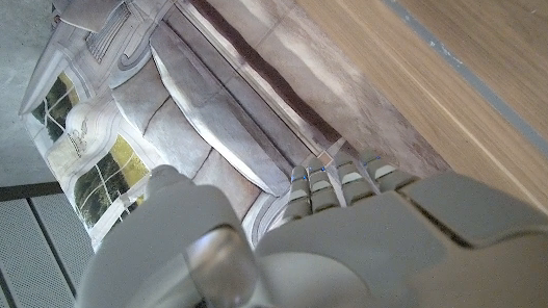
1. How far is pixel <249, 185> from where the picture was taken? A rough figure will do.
56cm
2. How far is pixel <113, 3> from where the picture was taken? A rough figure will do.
79cm
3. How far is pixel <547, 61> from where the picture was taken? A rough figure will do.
15cm
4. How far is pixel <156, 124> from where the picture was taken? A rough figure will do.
65cm
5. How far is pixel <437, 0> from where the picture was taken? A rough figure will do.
19cm
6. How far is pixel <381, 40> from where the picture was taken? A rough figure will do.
33cm
